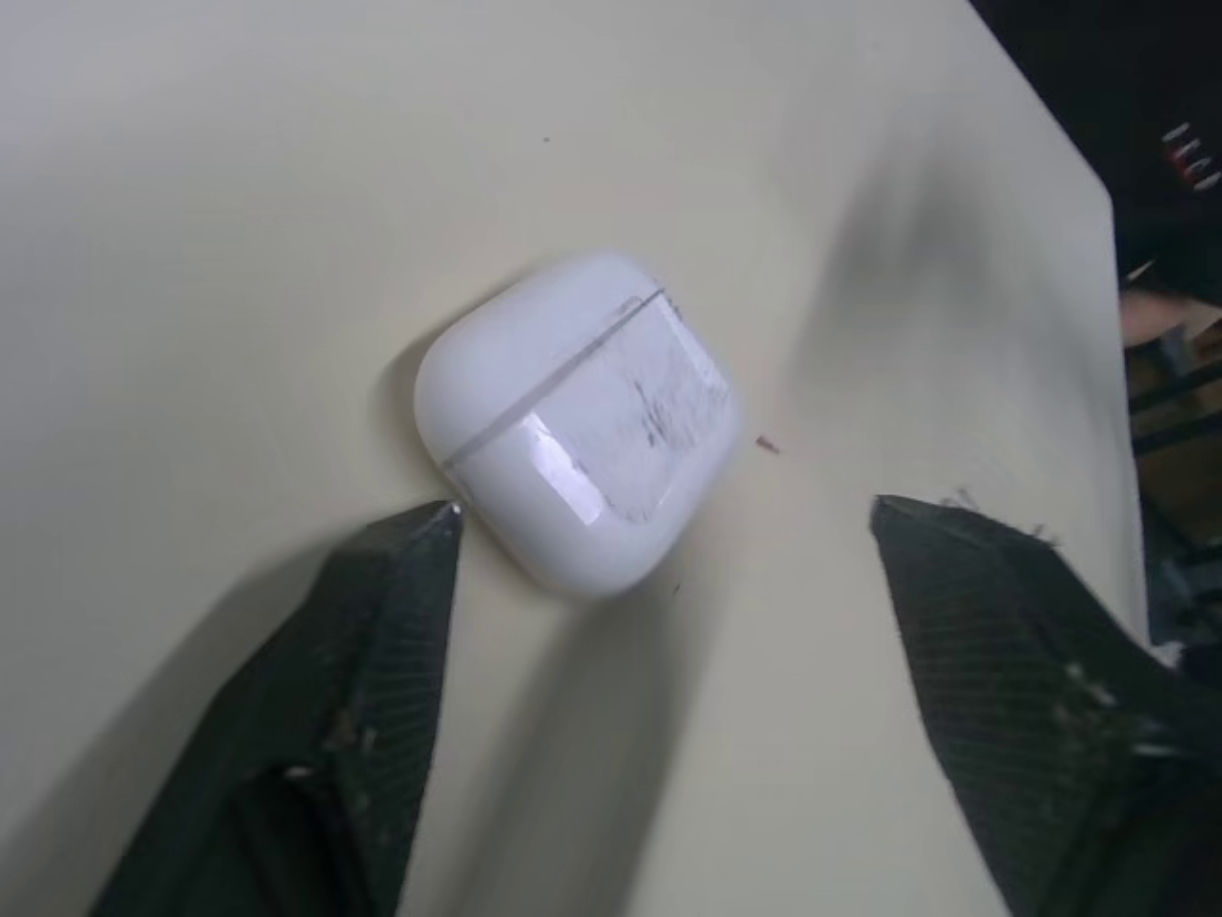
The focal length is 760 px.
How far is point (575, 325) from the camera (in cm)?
11.4
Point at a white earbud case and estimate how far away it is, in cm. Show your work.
Position in the image: (577, 419)
Edge pixels: (489, 299), (675, 539)
Size in pixels = √((675 − 489)² + (539 − 299)²) = 304 px
Actual size ≈ 4.5 cm
Depth = focal length × actual size ÷ size in pixels = 760 × 4.5 ÷ 304 = 11.2 cm
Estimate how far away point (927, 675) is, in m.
0.09
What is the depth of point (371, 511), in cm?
10.3
